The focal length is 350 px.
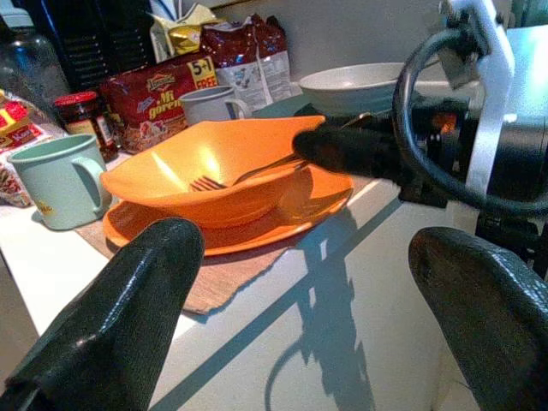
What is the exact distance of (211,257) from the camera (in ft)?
0.873

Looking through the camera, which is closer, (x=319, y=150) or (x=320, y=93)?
(x=319, y=150)

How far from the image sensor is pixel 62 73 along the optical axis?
541 millimetres

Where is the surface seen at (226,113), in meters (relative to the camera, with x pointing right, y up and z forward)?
(-0.070, 0.131, 0.484)

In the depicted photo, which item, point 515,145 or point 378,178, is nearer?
point 515,145

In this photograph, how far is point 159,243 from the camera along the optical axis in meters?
0.077

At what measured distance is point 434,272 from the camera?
9.1 cm

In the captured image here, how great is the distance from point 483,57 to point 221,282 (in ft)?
0.642

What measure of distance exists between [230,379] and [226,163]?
205mm

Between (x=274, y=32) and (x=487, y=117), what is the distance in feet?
1.850

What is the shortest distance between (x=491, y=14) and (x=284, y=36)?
0.569m

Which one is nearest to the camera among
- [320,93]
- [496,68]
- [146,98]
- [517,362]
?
[517,362]

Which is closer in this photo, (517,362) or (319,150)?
(517,362)

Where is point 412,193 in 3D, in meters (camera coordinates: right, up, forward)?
(0.071, 0.007, 0.184)

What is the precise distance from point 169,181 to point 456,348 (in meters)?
0.299

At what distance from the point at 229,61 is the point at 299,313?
1.491 ft

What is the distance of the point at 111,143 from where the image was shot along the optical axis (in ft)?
1.793

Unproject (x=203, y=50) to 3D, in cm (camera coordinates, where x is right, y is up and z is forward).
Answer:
(-12.6, 26.9, 59.1)

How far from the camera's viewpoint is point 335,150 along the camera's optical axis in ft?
0.676

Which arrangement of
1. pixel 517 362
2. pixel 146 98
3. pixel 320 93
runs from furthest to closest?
pixel 146 98
pixel 320 93
pixel 517 362

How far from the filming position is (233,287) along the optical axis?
236mm

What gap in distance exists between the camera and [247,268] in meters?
0.250

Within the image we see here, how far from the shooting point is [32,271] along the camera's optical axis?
0.295m
